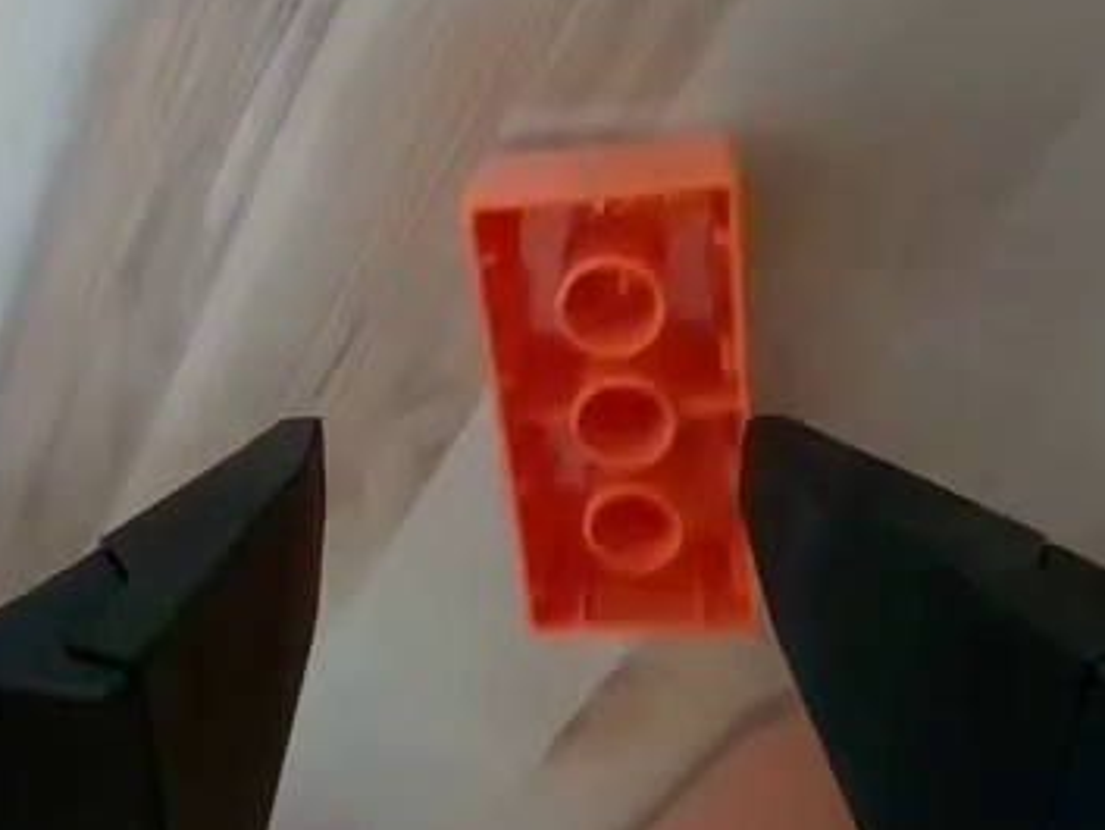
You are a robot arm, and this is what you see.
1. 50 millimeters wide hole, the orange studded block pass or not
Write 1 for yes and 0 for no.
1
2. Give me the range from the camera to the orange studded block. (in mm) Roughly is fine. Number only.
118
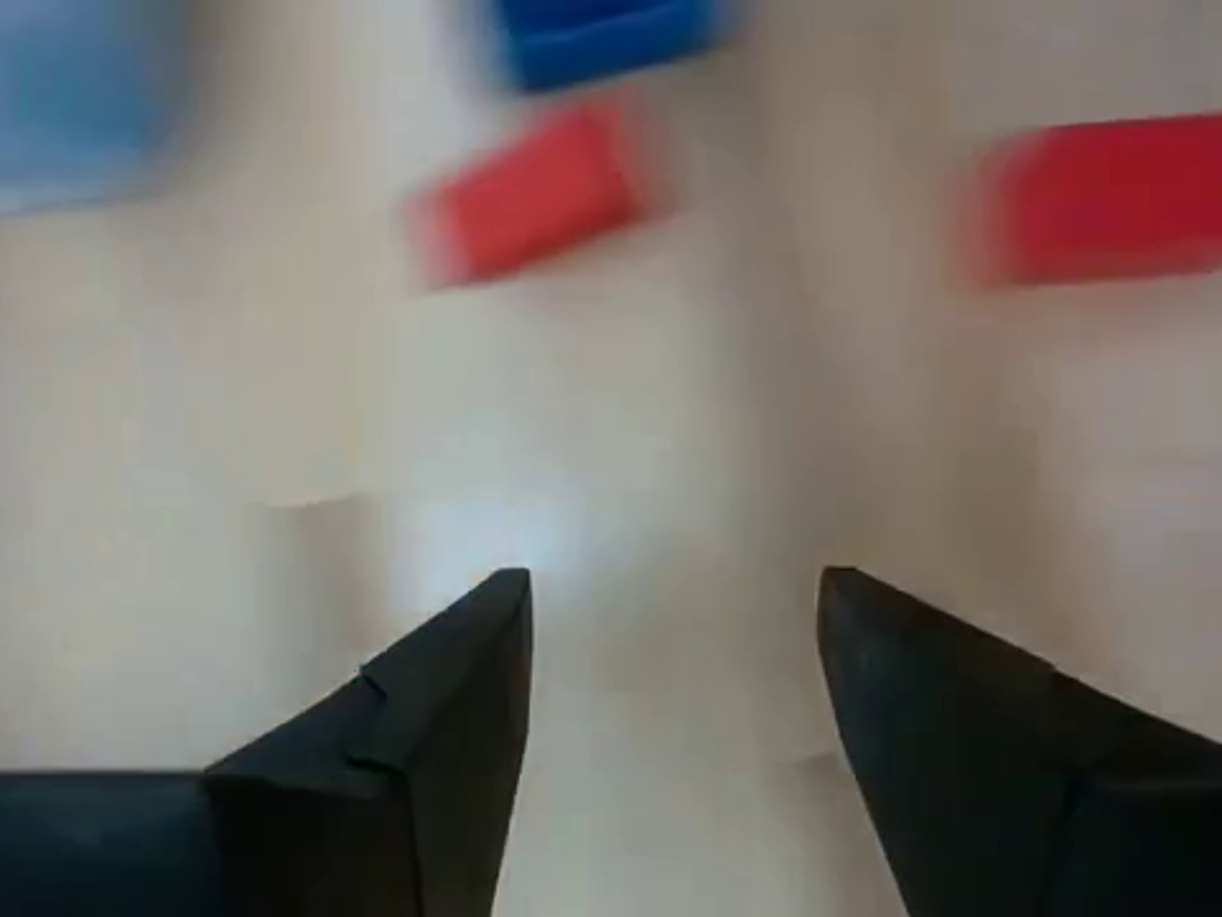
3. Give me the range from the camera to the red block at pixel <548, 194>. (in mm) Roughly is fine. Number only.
210
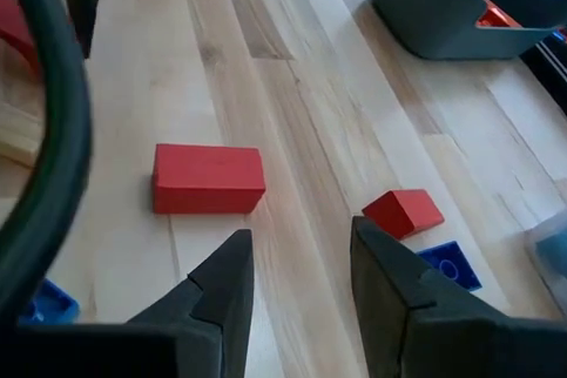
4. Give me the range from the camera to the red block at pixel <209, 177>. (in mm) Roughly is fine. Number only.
208
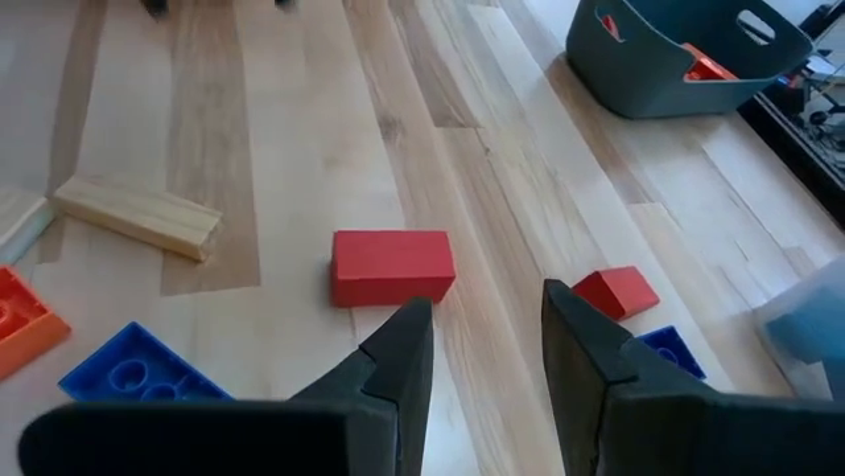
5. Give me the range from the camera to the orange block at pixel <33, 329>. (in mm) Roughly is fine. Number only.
168
